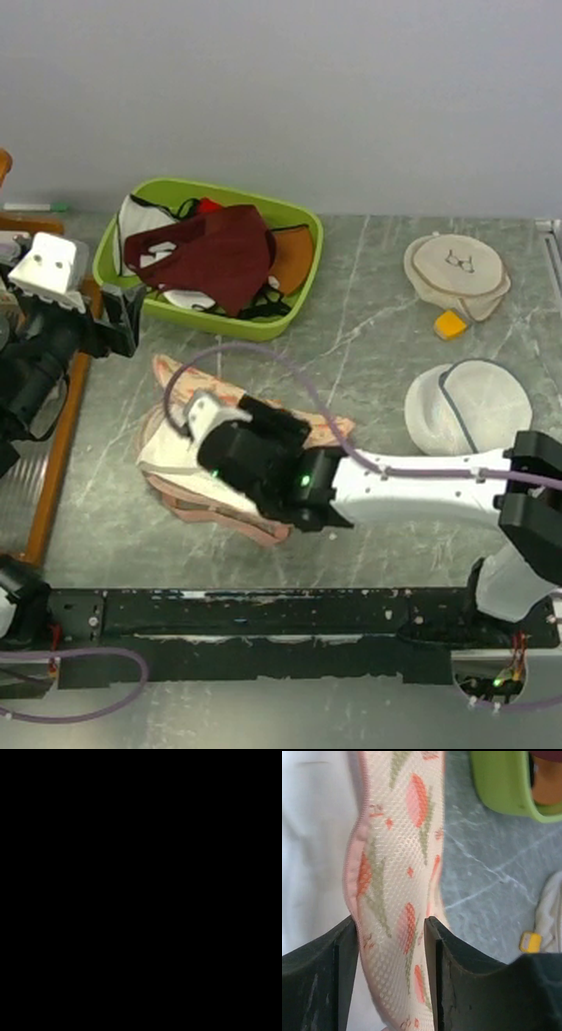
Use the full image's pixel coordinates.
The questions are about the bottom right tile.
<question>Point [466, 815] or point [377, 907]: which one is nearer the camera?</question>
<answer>Measured from the camera, the closer of point [466, 815] and point [377, 907] is point [377, 907].</answer>
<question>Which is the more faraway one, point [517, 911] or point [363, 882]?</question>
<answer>Of point [517, 911] and point [363, 882], the more distant from the viewpoint is point [517, 911].</answer>
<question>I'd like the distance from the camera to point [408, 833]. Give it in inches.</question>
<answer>The camera sees point [408, 833] at a depth of 5.5 in.</answer>
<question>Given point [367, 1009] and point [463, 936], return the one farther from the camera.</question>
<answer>Comparing point [367, 1009] with point [463, 936], the object at greater depth is point [463, 936].</answer>
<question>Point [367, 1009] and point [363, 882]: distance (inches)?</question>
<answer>A straight line from point [367, 1009] to point [363, 882] would be 7.6 in long.</answer>
